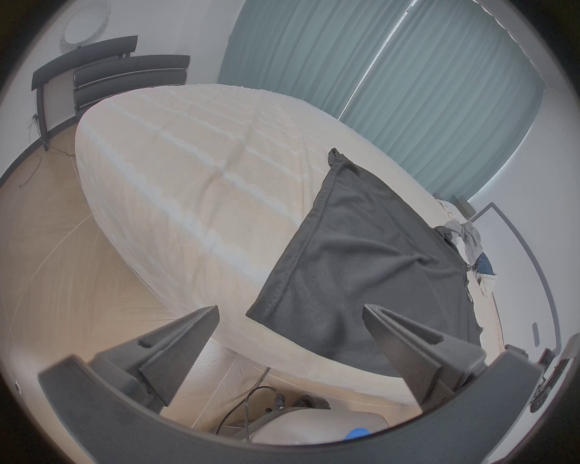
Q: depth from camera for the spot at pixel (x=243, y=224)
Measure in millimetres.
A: 142 millimetres from the camera.
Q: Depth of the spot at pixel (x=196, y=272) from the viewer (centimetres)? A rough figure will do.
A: Close to 12 centimetres.
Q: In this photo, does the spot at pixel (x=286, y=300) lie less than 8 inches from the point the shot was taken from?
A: yes
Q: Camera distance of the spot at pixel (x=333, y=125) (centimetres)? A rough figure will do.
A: I'd estimate 70 centimetres.
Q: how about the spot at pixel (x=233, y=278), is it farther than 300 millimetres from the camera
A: no
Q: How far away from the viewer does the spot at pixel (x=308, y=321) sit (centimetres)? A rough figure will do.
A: That's 12 centimetres.
